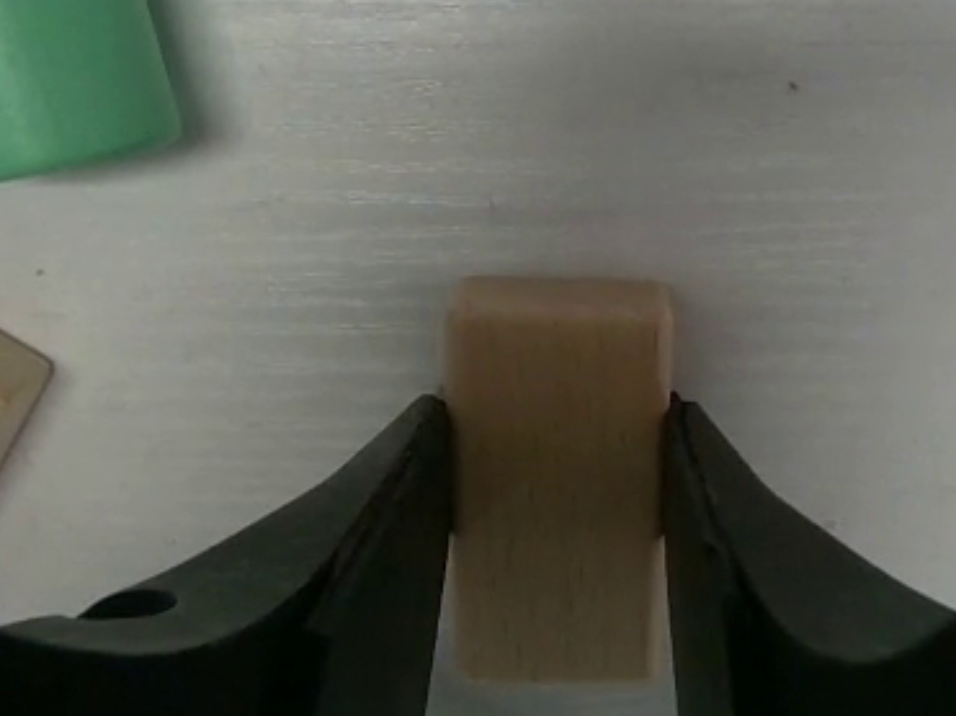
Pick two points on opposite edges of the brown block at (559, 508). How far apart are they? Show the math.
True span ≈ 5.6 cm
Endpoints: (559, 282), (559, 681)
Span in the image = 681 − 282 = 399 px
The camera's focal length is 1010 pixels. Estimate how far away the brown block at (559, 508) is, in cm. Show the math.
Depth = focal length × true span ÷ span in the image = 1010 × 5.6 ÷ 399 = 14.2 cm
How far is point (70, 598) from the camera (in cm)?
15.8
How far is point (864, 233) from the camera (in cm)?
14.3
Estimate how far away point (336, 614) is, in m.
0.080
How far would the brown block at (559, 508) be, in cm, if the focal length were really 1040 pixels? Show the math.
Depth = focal length × true span ÷ span in the image = 1040 × 5.6 ÷ 399 = 14.6 cm
